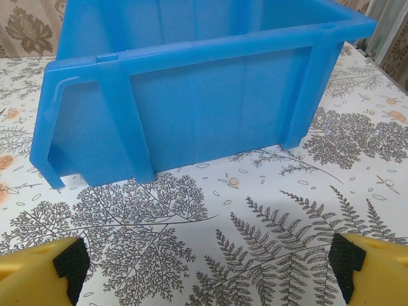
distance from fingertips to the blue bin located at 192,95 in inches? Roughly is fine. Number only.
4
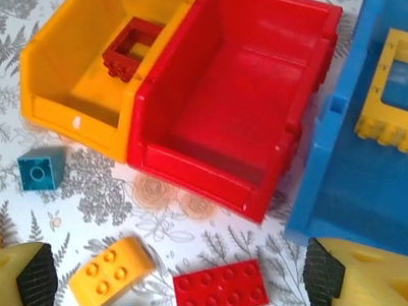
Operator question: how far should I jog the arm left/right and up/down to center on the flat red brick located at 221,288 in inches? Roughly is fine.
1 to the right; 6 down
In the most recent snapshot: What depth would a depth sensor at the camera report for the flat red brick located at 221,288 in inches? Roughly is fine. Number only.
11
